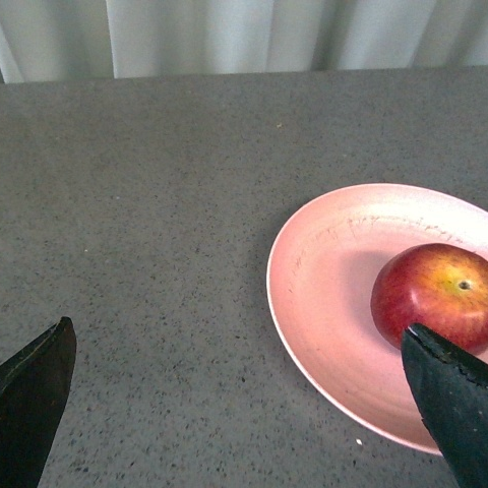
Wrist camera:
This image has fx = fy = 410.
Q1. To push the plate at (x=330, y=251) off the farther of the photo's left and right edges, which side of it do I poke, right or left?
A1. Right.

Q2. Is more or less of the apple found on the photo's right half than on its left half?
A2. More.

